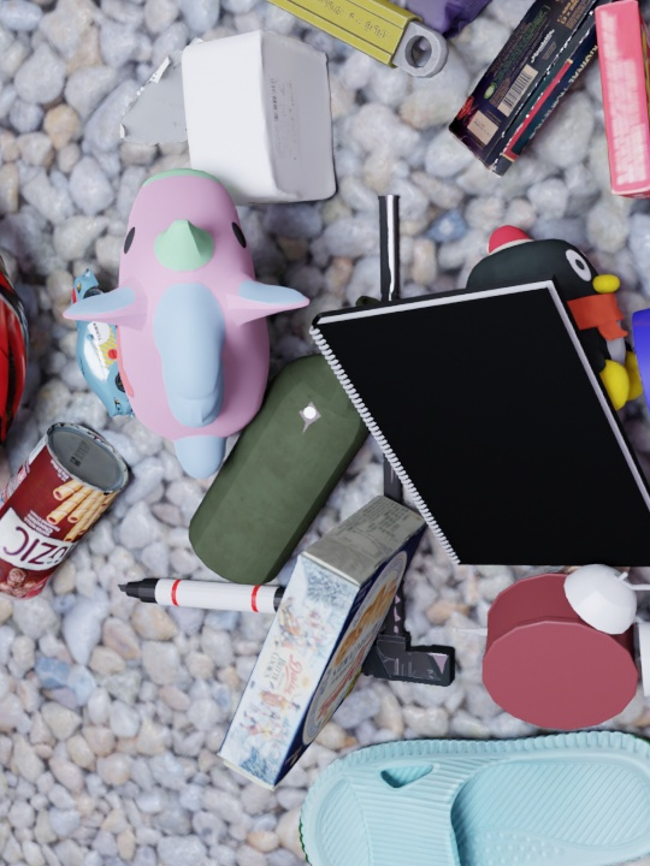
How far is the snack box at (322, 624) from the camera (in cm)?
68.3
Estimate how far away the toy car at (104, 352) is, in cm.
77.5
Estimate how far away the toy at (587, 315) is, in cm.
64.1
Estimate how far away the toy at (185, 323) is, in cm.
64.1
